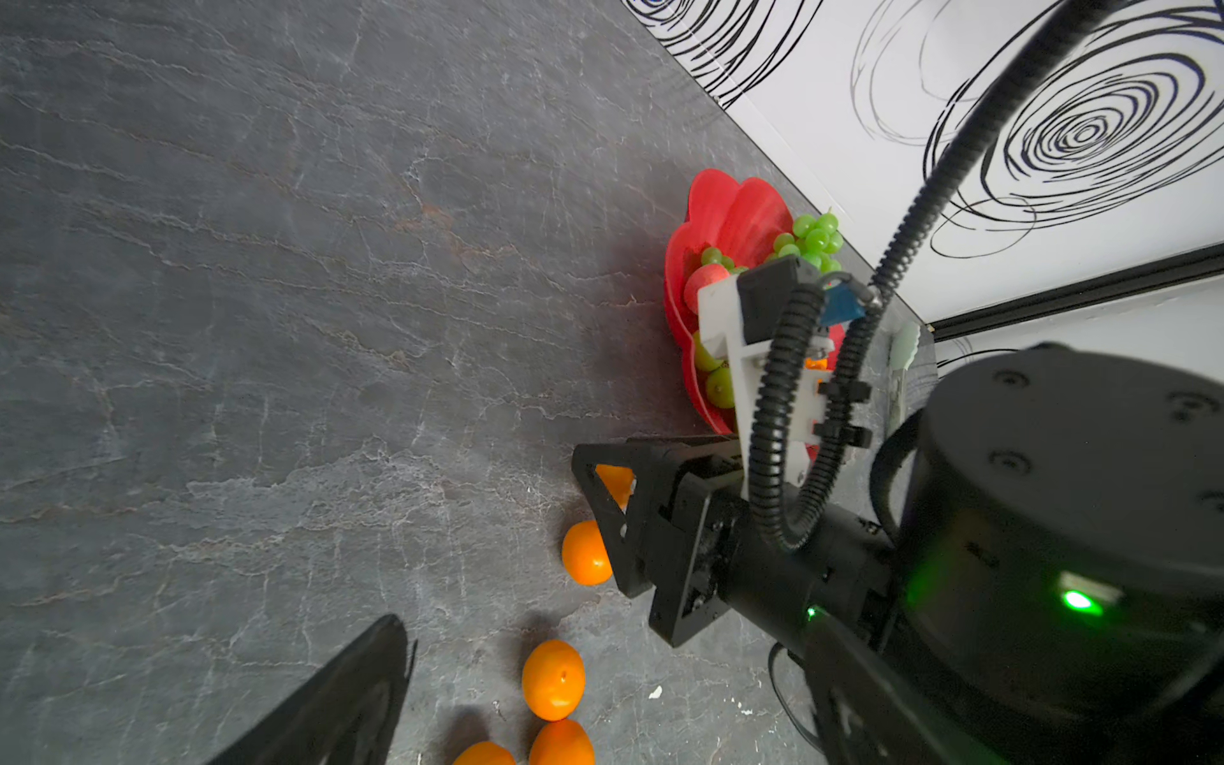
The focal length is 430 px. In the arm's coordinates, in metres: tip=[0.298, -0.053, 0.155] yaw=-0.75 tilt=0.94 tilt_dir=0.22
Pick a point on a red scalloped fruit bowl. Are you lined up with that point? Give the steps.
Red scalloped fruit bowl: at (737, 218)
Where the gripper would land, going straight down: (421, 565)
Gap right in the picture ≈ 0.238 m
Gap up in the picture ≈ 0.263 m
Picture right, in the arm's axes = (cos(yaw), sin(yaw)) = (cos(-0.75), sin(-0.75)) = (0.732, -0.682)
Picture up, in the arm's axes = (-sin(yaw), cos(yaw)) = (0.682, 0.732)
Move = gap right · picture right + gap up · picture up = 0.238 · (0.732, -0.682) + 0.263 · (0.682, 0.732) = (0.354, 0.030) m
Target = tip + move = (0.298, -0.053) + (0.354, 0.030) = (0.652, -0.023) m
Length of the move = √(0.354² + 0.030²) = 0.355 m
Lined up (within 0.02 m)? 0.355 ≥ 0.02, so no
